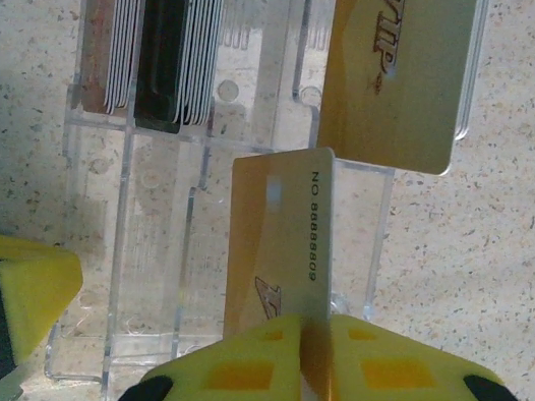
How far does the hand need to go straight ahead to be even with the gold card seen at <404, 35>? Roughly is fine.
3 cm

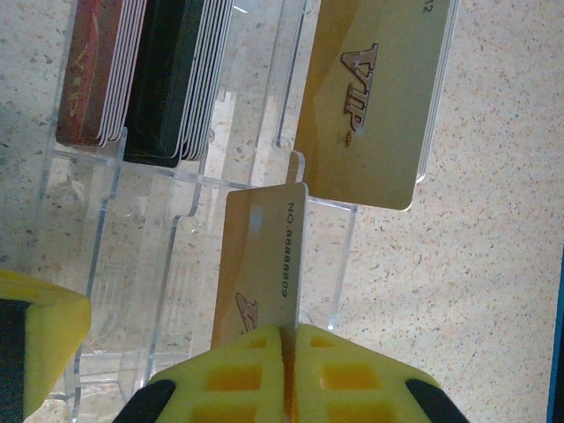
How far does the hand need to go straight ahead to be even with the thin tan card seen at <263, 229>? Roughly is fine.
2 cm

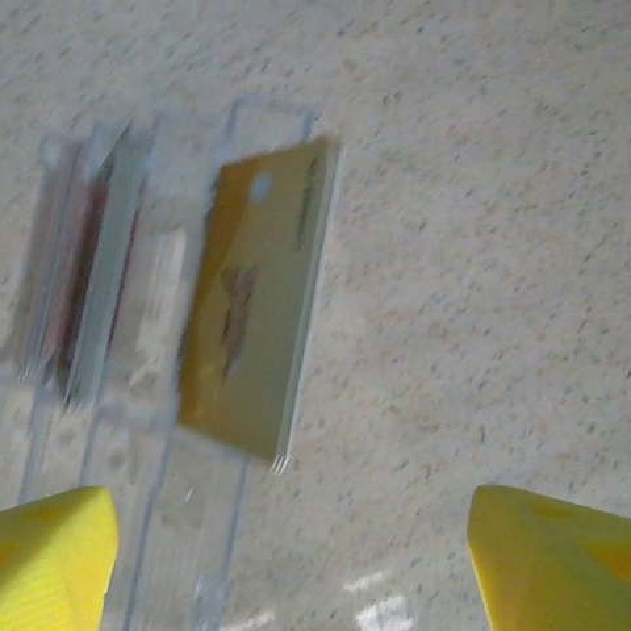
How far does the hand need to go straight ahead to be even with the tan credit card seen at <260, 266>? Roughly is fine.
7 cm

